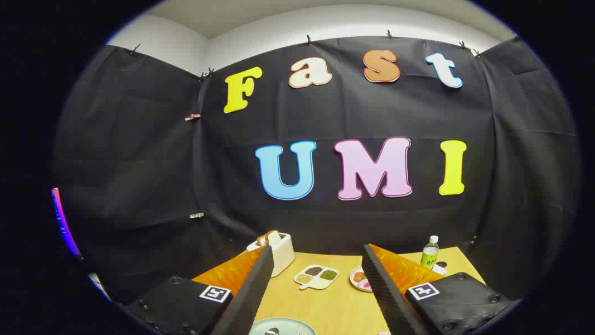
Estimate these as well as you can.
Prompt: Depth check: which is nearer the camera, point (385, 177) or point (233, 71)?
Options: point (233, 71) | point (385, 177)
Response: point (385, 177)

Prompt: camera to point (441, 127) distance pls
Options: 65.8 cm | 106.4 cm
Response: 65.8 cm

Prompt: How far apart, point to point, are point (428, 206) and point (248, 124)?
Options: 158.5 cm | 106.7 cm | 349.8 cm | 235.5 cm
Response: 106.7 cm

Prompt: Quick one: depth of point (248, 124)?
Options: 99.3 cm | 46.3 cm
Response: 99.3 cm

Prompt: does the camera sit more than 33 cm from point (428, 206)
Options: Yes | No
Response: Yes

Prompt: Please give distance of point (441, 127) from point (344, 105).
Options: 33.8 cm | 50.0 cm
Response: 50.0 cm

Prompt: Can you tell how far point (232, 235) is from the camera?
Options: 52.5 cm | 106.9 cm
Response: 106.9 cm

